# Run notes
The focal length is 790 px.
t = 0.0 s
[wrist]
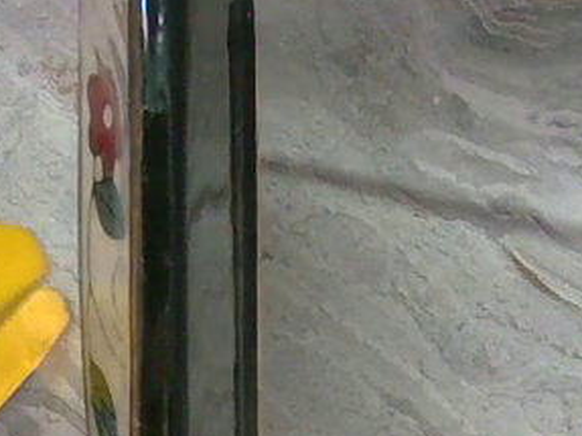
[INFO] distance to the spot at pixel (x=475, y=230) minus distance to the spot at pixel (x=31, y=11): -0.070 meters.
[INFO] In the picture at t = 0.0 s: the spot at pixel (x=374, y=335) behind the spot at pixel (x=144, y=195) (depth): 0.185 meters.
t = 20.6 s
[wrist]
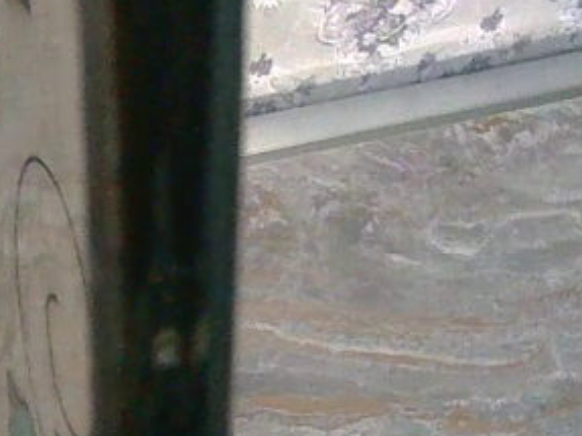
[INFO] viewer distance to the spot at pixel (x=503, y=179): 0.371 meters.
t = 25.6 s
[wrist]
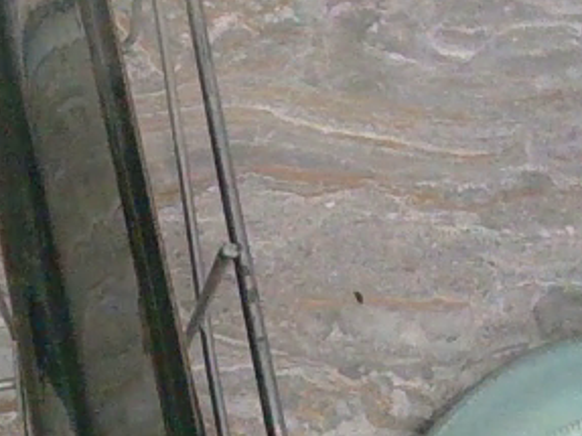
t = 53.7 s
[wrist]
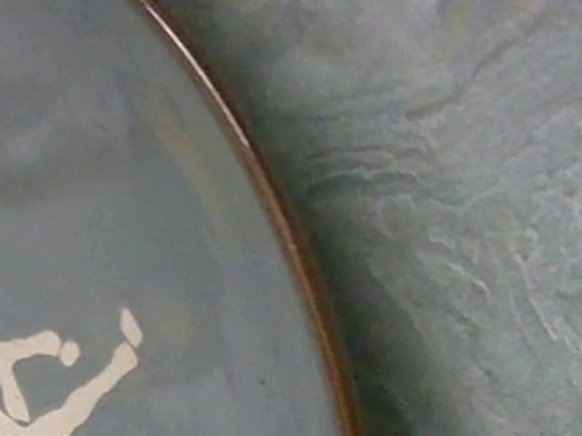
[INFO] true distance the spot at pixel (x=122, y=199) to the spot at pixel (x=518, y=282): 0.060 meters.
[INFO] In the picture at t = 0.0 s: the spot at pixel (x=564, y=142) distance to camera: 0.235 meters.
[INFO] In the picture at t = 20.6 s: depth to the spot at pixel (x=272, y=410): 0.291 meters.
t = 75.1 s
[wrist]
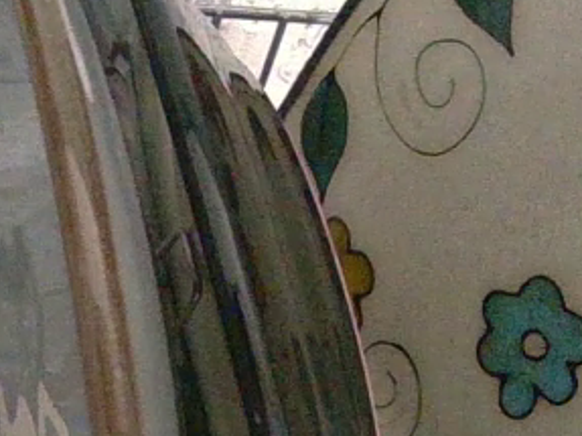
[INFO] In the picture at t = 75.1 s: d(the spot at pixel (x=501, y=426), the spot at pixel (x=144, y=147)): 0.168 meters.
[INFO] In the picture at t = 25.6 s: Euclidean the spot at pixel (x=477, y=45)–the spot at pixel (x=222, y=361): 0.188 meters.
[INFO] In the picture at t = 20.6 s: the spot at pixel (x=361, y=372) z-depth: 0.307 meters.
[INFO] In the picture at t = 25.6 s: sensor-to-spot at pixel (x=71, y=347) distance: 0.067 meters.
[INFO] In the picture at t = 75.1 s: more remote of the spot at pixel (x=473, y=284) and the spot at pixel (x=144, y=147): The spot at pixel (x=473, y=284).
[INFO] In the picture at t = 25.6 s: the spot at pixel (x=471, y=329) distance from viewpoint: 0.325 meters.
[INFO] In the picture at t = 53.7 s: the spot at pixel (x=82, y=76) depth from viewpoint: 0.125 meters.
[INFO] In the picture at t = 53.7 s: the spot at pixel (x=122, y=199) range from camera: 0.127 meters.
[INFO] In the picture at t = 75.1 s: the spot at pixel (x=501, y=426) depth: 0.229 meters.
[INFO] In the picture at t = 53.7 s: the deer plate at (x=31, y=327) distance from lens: 0.150 meters.
